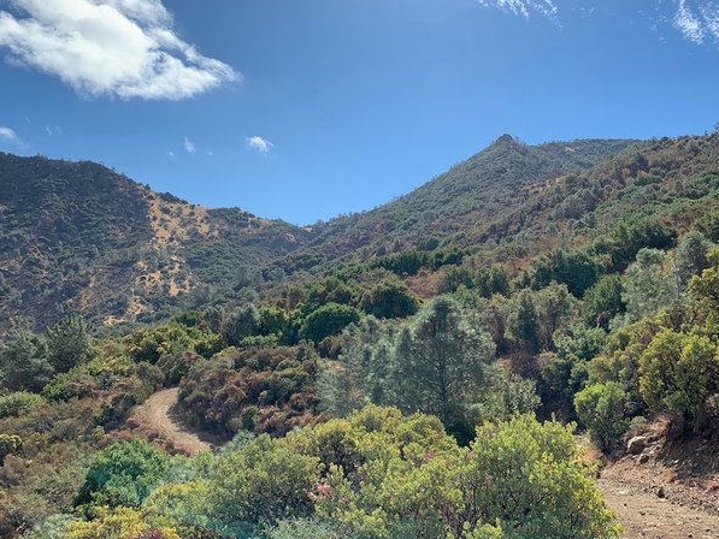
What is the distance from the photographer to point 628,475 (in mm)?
16374

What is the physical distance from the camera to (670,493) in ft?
46.5

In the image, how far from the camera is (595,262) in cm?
4993

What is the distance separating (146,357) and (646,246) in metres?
44.1

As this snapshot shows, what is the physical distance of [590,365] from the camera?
27.0m

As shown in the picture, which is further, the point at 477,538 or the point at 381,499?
the point at 381,499

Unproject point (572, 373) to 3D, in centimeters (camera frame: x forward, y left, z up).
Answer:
(3102, -1203, -588)

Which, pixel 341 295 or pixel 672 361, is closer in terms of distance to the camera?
pixel 672 361

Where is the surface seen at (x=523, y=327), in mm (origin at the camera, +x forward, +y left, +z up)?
(40468, -12012, -4286)

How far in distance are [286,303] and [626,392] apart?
4302cm

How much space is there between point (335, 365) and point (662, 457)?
993 inches

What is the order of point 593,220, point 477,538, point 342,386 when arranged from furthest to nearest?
1. point 593,220
2. point 342,386
3. point 477,538

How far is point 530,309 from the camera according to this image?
4038 cm

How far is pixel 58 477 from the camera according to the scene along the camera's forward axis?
2231 centimetres

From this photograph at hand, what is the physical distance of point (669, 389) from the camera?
15.7 m

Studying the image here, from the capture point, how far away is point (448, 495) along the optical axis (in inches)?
370

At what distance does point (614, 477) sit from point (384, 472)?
31.3 ft

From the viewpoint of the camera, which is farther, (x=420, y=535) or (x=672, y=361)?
(x=672, y=361)

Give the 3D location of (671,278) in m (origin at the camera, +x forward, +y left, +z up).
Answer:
(28.98, -16.59, -0.49)

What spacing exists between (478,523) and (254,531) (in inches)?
183

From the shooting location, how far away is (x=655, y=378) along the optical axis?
16058mm

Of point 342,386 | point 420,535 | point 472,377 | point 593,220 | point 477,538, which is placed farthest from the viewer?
point 593,220

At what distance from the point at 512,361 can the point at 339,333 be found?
16.0 meters
